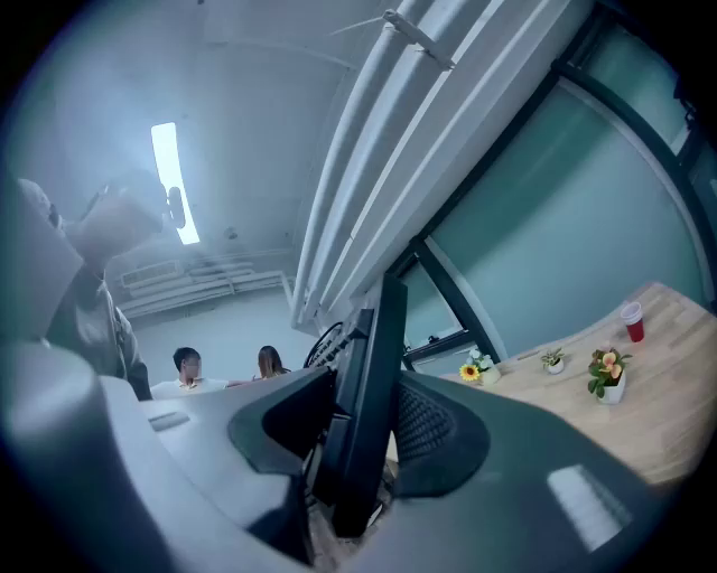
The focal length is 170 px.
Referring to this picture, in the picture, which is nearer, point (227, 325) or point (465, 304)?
point (465, 304)

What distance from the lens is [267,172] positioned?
1.632 metres

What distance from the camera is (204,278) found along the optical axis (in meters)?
1.928

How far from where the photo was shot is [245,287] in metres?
2.300

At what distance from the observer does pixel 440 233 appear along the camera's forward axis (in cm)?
122.1

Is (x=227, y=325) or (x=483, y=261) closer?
(x=483, y=261)

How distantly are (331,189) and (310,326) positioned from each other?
2.201 meters

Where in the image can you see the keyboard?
(369, 392)

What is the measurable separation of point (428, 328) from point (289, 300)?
185.5 centimetres

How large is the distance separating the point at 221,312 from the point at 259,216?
60.27 inches

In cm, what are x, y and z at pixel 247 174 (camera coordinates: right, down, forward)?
(-126.3, -126.6, 151.9)

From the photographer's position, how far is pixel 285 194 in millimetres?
1992

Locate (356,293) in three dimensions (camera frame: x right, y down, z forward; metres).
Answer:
(-0.013, 0.100, 1.905)

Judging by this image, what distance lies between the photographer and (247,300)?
2.386 meters

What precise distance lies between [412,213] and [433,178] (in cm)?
24.6

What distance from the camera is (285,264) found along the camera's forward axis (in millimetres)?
2788

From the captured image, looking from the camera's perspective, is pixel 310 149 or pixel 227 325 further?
pixel 227 325

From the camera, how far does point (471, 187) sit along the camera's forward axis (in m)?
0.923
